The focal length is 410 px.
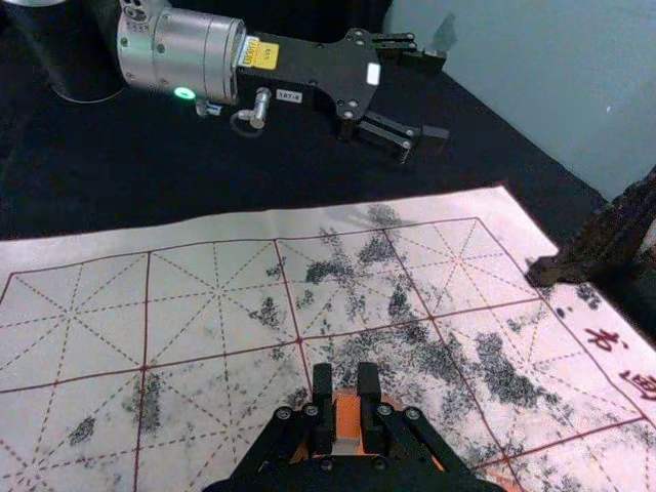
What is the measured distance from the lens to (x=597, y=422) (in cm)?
24.3

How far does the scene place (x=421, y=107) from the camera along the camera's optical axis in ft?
1.812

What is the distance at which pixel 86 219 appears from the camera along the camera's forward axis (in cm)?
33.6

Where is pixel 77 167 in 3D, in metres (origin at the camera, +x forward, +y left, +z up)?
(0.386, 0.239, 0.076)

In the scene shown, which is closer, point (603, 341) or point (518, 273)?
point (603, 341)

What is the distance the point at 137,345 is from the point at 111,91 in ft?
0.598

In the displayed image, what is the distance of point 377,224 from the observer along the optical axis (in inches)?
14.33

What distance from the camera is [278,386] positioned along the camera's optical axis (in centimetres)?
24.7

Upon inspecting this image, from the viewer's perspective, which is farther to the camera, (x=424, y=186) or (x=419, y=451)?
(x=424, y=186)

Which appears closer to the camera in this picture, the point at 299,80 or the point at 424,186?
the point at 299,80

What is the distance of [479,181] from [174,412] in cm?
35.8

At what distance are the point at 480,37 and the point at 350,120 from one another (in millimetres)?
436

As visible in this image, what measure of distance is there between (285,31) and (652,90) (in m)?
0.676

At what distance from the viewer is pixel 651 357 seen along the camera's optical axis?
11.00 inches

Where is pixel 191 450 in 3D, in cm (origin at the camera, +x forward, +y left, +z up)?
(21.6, 7.3, -11.0)

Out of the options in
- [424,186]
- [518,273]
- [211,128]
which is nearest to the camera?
[518,273]

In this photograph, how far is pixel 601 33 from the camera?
40.8cm

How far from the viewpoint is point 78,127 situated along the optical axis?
0.436 m

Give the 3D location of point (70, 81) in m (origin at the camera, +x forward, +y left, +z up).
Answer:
(0.272, 0.174, 0.112)

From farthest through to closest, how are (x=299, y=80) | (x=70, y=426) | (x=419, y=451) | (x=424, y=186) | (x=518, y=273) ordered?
1. (x=424, y=186)
2. (x=518, y=273)
3. (x=299, y=80)
4. (x=70, y=426)
5. (x=419, y=451)

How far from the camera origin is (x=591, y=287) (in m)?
0.325

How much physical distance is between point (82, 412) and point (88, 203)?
195 mm

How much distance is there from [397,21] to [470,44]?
25.8 cm
